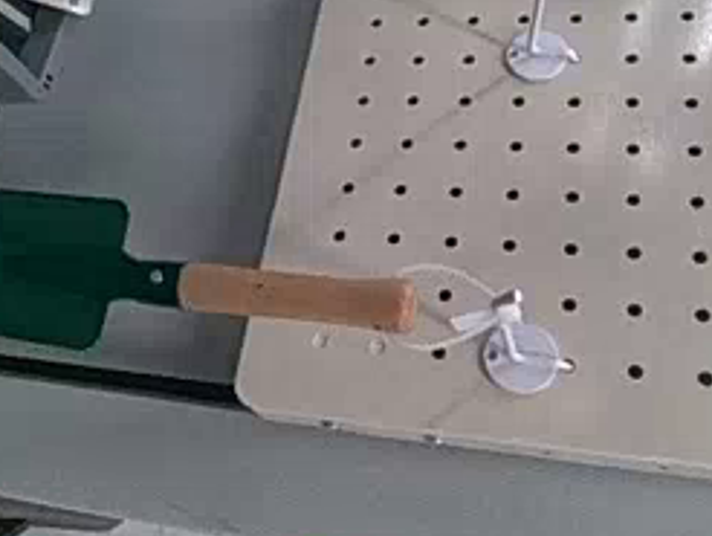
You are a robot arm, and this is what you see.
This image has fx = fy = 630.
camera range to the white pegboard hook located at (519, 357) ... 28.3 centimetres
